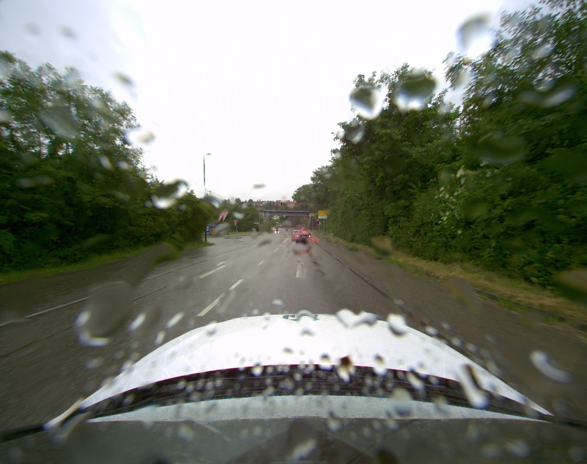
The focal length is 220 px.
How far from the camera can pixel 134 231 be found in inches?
535

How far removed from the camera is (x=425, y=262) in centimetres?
850

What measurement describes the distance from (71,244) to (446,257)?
1720 cm

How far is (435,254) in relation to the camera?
838 cm

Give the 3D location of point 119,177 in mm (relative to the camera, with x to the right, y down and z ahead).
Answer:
(-11264, -3292, 13873)

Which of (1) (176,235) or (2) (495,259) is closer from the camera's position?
(2) (495,259)

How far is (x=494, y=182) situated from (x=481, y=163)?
1.21 m

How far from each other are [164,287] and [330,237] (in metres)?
26.2

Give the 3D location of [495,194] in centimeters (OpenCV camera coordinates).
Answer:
(524, -96, 580)

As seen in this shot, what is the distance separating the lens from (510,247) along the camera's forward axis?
18.8 ft

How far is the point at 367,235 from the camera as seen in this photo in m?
16.0

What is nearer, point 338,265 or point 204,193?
point 338,265

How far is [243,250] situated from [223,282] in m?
11.0

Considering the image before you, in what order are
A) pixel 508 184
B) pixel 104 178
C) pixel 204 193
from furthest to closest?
pixel 204 193, pixel 104 178, pixel 508 184

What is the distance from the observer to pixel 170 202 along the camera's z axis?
1846 cm

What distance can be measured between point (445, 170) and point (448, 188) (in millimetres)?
752

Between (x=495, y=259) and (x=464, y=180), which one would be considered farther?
(x=464, y=180)

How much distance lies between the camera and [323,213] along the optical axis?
40.3 m

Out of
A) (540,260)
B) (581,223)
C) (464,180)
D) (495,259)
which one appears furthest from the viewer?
(464,180)

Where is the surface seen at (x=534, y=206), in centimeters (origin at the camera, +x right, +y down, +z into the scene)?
(520, -52, 482)

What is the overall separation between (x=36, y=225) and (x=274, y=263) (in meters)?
10.7

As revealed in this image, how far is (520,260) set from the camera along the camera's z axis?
526 centimetres

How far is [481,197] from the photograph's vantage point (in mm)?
6209
